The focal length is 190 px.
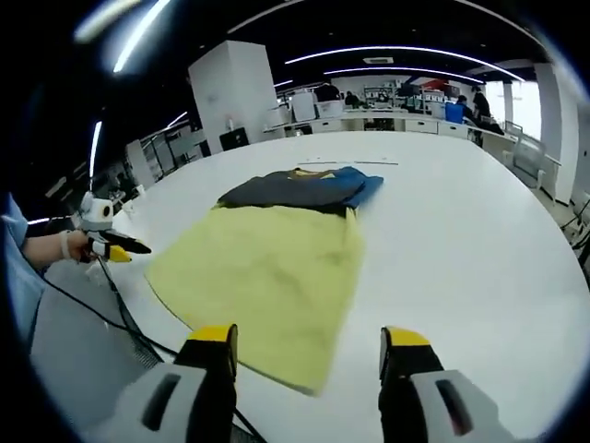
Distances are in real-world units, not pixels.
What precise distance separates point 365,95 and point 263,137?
13.966ft

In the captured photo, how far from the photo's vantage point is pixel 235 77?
1936 millimetres

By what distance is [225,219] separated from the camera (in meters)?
0.359

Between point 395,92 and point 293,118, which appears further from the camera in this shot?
point 395,92

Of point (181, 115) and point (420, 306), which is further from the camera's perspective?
point (181, 115)

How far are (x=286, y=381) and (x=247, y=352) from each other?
1.79 inches

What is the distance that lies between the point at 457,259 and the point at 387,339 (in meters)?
0.164

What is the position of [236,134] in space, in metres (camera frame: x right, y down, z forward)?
(-0.966, -1.419, 2.333)

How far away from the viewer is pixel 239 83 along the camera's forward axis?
203.8 centimetres

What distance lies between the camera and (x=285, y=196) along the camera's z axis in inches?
14.48

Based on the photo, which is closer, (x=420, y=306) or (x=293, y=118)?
(x=420, y=306)

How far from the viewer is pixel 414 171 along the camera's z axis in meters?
0.388

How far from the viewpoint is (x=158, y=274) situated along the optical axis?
260mm

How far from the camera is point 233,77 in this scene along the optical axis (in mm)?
1939

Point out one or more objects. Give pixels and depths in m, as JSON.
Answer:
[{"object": "folded dark garment", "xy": [300, 189], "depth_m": 0.379}]

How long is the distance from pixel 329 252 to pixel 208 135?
336.7 centimetres

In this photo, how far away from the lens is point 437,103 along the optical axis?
1.727 m

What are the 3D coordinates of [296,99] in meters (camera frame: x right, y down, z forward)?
(-0.114, -1.733, 2.025)
